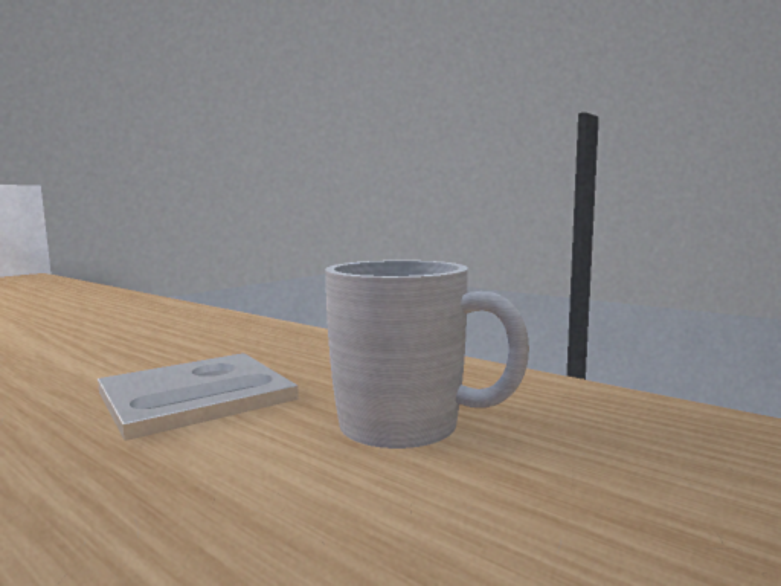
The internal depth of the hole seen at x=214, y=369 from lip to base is 5 mm.
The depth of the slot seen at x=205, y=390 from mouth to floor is 8 mm.
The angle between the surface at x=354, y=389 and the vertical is 5°.
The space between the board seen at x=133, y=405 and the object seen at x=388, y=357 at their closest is 39 mm.
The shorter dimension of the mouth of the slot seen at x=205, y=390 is 26 mm.
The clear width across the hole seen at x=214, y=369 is 29 mm.
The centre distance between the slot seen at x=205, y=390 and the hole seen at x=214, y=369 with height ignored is 42 mm.
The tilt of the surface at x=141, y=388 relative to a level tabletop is 1°.
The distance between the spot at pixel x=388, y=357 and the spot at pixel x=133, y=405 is 165 mm.
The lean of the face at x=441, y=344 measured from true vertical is 2°.
